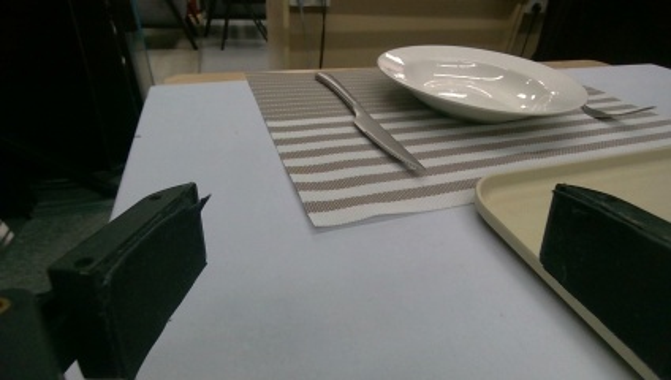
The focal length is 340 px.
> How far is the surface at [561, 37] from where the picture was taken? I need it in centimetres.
That's 144.4 cm.
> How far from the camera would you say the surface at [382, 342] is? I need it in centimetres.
Roughly 14.9 cm from the viewpoint.
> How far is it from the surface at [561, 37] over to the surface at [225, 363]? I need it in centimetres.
Somewhere around 179.5 cm.
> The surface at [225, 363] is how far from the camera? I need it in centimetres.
Approximately 13.9 cm.
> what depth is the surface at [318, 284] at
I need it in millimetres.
It's about 173 mm away.
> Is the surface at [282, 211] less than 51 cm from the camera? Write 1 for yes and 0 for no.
1
